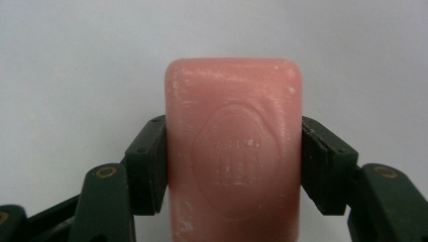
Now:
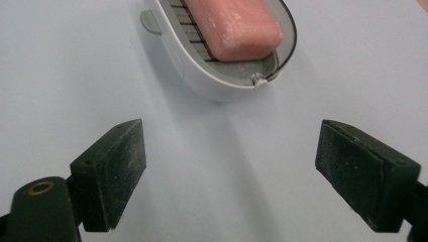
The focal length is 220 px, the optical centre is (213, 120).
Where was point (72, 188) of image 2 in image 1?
on the gripper
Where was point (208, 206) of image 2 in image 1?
[111, 27]
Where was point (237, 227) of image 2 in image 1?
[151, 38]
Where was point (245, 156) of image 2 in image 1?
out of view
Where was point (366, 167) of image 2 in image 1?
on the gripper
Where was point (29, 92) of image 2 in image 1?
out of view
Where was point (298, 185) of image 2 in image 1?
out of view
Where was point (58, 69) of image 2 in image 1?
out of view
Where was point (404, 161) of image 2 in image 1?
on the gripper
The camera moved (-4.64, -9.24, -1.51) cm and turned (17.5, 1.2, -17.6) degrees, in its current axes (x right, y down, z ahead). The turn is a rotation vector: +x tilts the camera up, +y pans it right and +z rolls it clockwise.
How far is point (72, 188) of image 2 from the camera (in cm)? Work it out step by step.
Same point in image 1: it moves with the camera, so can't triangulate
Estimated depth ≈ 6.4 cm
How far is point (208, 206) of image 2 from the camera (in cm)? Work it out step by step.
Same point in image 1: (111, 27)
Lens distortion: small
Without the rotation = (111, 27) rotated by (-17.5, -1.2, 17.6) degrees = (136, 74)
Disparity in y = 74 - 206 = -132 px
Pixels from centre = 74 - 120 = -46 px
Depth = (focal length × move down - pixels from centre × move ahead) / disparity = (220 × (-9.24) - (-46) × (-1.51)) / (-132) = (-2032.8 - 69.46) / (-132) = -2102.26 / (-132) = 15.9 cm
